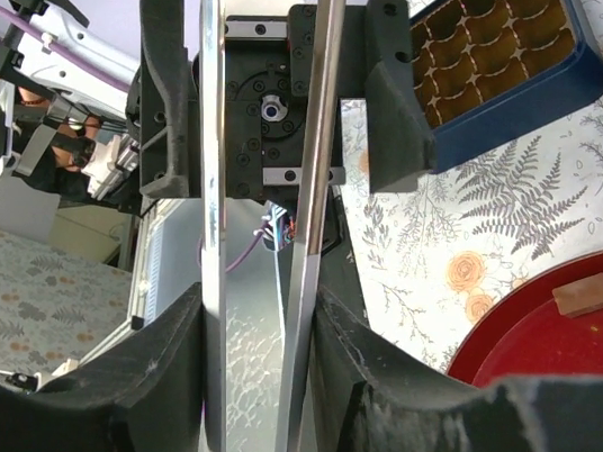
Check which of the surface at column 123, row 309 and the surface at column 404, row 73 is farther from the camera. -> The surface at column 123, row 309.
How far into the scene is the surface at column 594, row 110, counting from the camera? -> 0.43 metres.
Tell me the distance from the viewpoint to the surface at column 25, row 24. -> 0.37 metres.
What's the depth to the surface at column 45, row 250? -> 2.32 metres.
Please tell me the depth of the surface at column 53, row 330 as seen from the camera. -> 2.10 metres.
How far off is the surface at column 27, row 326 from whoever took this picture? -> 2.04 metres.
